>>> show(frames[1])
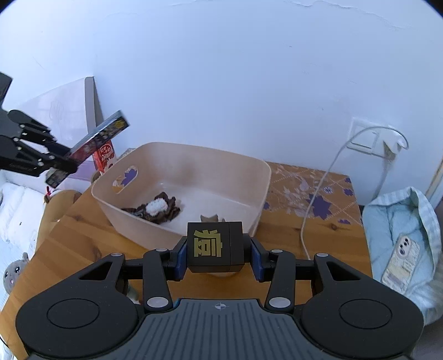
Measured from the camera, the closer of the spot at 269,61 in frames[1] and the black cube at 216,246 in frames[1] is the black cube at 216,246 in frames[1].
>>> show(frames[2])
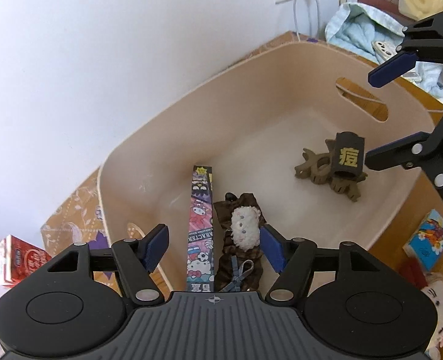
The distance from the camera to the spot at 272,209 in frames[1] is 43.0 cm.
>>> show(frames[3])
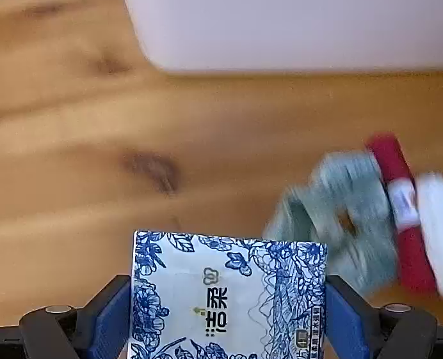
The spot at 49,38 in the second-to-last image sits 17.6 cm from the camera.
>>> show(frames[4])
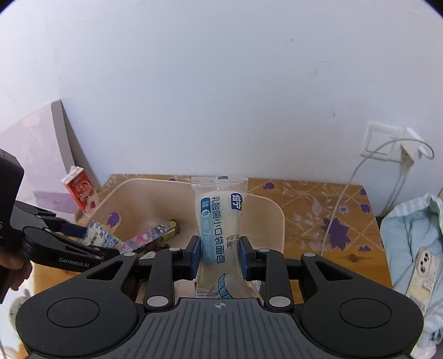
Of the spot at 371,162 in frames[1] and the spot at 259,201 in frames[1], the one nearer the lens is the spot at 259,201 in frames[1].
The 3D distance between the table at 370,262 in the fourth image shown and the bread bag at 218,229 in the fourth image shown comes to 35.2 cm.
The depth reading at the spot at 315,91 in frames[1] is 41.1 cm.
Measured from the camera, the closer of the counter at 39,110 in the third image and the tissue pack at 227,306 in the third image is the tissue pack.
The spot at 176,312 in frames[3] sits 12.4 cm from the camera.
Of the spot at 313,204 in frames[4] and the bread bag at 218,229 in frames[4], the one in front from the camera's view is the bread bag at 218,229 in frames[4].
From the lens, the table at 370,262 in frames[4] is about 29.2 cm away.
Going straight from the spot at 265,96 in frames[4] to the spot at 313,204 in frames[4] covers 25.0 cm.
